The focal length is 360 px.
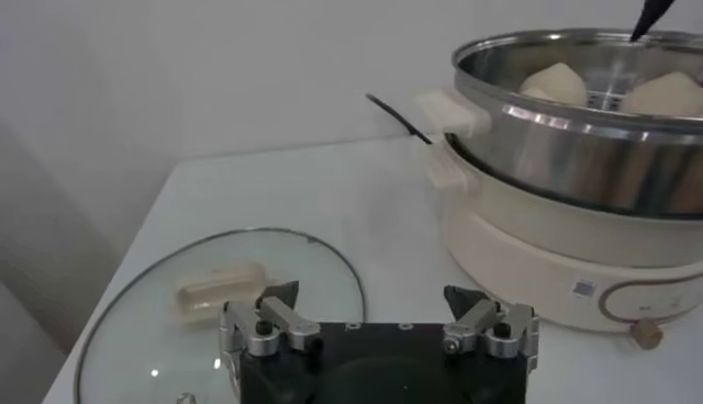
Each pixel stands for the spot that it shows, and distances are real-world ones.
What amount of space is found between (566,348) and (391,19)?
1.754 feet

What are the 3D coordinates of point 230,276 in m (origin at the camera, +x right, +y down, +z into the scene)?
(-0.120, 0.071, 0.352)

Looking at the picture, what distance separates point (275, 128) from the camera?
26.77 inches

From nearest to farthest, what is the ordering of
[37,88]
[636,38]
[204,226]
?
[636,38] → [204,226] → [37,88]

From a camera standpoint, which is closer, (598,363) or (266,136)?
(598,363)

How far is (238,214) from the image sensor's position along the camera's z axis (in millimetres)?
542

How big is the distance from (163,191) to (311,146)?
0.276 metres

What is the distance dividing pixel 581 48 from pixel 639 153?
0.244m

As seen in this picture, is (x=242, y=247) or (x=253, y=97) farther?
(x=253, y=97)

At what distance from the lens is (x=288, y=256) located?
0.459 m

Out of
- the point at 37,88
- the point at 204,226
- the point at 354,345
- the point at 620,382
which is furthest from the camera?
the point at 37,88

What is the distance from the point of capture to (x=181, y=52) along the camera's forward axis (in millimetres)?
583

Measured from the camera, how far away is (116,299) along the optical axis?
1.330ft

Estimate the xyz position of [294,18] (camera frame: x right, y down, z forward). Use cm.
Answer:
(-9.4, -29.9, 58.1)

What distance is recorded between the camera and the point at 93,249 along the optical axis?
74.7 centimetres

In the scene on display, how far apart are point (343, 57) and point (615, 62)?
396 mm

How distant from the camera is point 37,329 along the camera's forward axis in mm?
670

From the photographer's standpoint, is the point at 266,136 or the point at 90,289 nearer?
the point at 266,136

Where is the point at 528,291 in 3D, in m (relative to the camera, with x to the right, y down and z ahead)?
(0.174, 0.087, 0.355)

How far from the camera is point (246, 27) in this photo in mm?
579

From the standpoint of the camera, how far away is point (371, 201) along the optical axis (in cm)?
55.9

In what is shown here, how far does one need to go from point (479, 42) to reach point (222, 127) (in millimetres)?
461

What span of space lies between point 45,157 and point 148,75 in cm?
24.6
